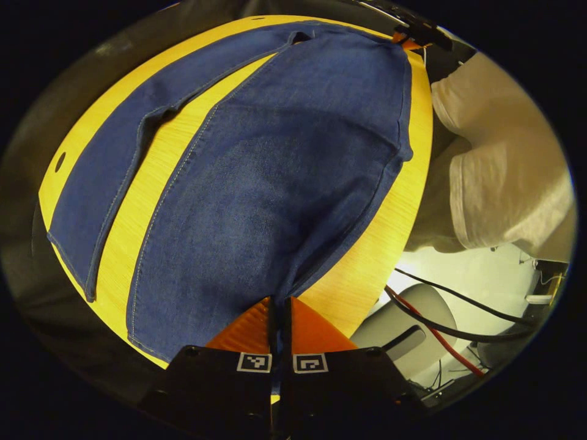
Along the camera's viewing axis, the round yellow wooden table at (x=161, y=183) is 16.0 cm out.
The spot at (x=157, y=180) is at a depth of 16.1 cm.
Comparing how far the spot at (x=293, y=300) and the spot at (x=156, y=207) are from the camera, the nearer is the spot at (x=293, y=300).
For the spot at (x=347, y=225) versus the spot at (x=395, y=95), the deeper object is the spot at (x=395, y=95).
In this image, the depth of the spot at (x=197, y=138) is roughly 15.9 cm.
In this image, the depth of the spot at (x=359, y=153) is roughly 14.9 cm.
